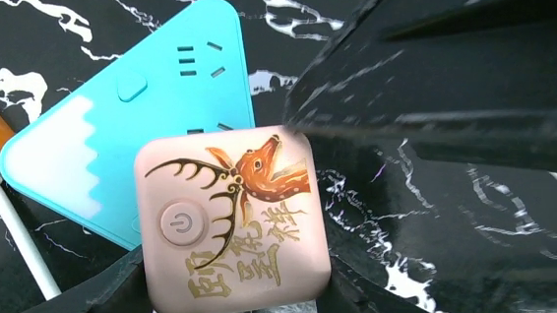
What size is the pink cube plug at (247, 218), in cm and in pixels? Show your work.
Actual size ≈ 5.6 cm
Edges: (141, 235), (321, 207)
Size in the image = √((321 − 141)² + (235 − 207)²) = 182 px
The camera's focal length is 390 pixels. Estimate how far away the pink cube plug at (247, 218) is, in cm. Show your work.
Depth = focal length × actual size / size in the image = 390 × 5.6 / 182 = 12.0 cm
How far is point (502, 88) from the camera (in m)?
0.071
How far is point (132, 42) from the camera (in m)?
0.236
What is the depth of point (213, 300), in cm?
11.3
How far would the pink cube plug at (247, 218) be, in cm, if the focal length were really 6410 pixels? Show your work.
Depth = focal length × actual size / size in the image = 6410 × 5.6 / 182 = 197.2 cm
